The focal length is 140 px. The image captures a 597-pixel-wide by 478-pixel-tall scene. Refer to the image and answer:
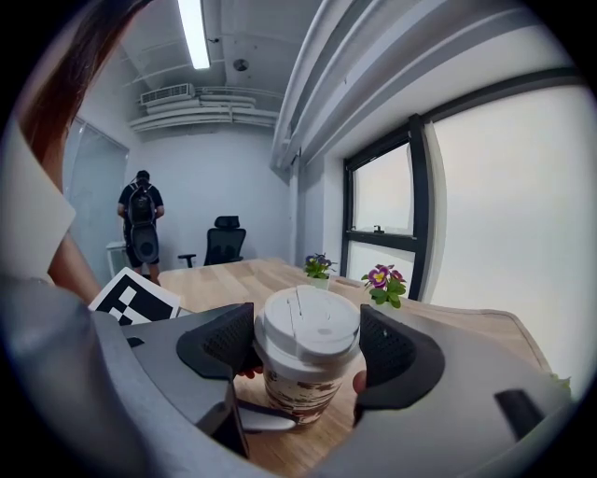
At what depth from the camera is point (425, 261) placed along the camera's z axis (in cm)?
70.8

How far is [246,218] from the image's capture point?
7.498ft

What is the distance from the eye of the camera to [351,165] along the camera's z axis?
4.696 ft

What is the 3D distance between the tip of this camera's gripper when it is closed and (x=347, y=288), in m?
0.514

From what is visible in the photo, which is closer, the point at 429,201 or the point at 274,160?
the point at 429,201

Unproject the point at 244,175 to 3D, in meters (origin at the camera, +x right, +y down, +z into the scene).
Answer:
(-1.040, -1.091, 2.203)

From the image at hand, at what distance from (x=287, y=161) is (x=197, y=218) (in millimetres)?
1759

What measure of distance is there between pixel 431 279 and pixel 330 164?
1442 mm

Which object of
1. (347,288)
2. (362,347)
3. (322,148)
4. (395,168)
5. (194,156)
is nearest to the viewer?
(362,347)

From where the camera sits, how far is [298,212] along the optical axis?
2.199m

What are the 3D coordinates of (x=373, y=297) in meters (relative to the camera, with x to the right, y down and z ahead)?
(0.174, 0.151, 0.324)

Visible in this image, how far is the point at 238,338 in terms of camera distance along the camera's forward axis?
0.214 feet

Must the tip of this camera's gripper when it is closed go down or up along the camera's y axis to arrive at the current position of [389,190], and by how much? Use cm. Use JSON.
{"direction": "up", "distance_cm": 44.7}

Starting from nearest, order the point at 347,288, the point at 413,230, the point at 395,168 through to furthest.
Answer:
the point at 347,288 → the point at 413,230 → the point at 395,168

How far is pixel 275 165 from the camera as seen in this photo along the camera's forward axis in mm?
2315

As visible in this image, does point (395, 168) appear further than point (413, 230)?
Yes

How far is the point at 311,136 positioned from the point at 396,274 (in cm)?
171.5

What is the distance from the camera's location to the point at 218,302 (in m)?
0.400

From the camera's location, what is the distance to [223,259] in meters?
1.580

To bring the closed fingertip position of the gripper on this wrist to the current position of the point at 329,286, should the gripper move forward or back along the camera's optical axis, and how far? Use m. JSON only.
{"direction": "forward", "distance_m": 0.475}

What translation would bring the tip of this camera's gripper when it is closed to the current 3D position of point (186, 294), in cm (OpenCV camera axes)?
(-43.8, 15.7, 30.8)

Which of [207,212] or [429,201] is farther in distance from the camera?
[207,212]

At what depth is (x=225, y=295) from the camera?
0.452m

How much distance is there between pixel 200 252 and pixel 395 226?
2.732 metres

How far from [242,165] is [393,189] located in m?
2.315

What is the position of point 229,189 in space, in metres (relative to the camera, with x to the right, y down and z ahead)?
(-1.285, -0.830, 2.137)

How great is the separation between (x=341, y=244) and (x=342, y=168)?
0.891 meters
